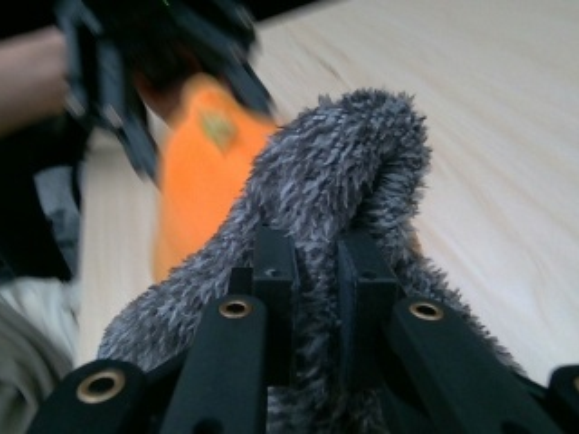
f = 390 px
Operator: Which is the far one, the cloth seen at column 346, row 181 or the toy seen at column 196, row 170?
Robot: I think the toy.
Operator: Which is the far one, the spot at column 565, row 24 or the spot at column 319, row 208?
Robot: I think the spot at column 565, row 24.
Operator: Which is the far one, the spot at column 312, row 203 or the spot at column 71, row 308?
Robot: I think the spot at column 71, row 308.
Operator: Which is the far one, the spot at column 569, row 346 or the spot at column 60, row 91?
Robot: I think the spot at column 60, row 91.
Operator: Give me the range from the camera to the spot at column 317, row 304. Answer in centimeters.
Robot: The camera is 8.3cm from the spot at column 317, row 304.
Operator: Can you measure the toy seen at column 196, row 170 to the cloth seen at column 346, row 181 in centimeters?
Robot: 7.7cm or so.
Operator: Could you tell me how far apart the spot at column 312, row 203 and the spot at column 565, row 24 really are in centimeters?
Robot: I'd say 43.3cm.
